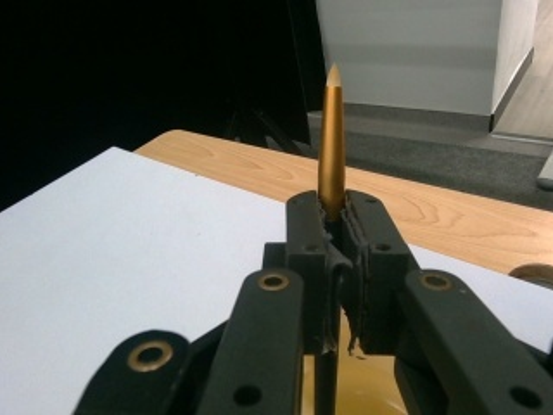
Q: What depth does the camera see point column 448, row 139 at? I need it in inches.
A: 58.8 in
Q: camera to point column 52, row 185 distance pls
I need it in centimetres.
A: 49.6 cm
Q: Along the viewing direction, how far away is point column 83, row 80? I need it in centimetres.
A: 96.1 cm
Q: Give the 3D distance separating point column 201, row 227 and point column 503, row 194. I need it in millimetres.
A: 1164 mm
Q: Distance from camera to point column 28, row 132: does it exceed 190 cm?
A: no
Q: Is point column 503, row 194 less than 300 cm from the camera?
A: yes
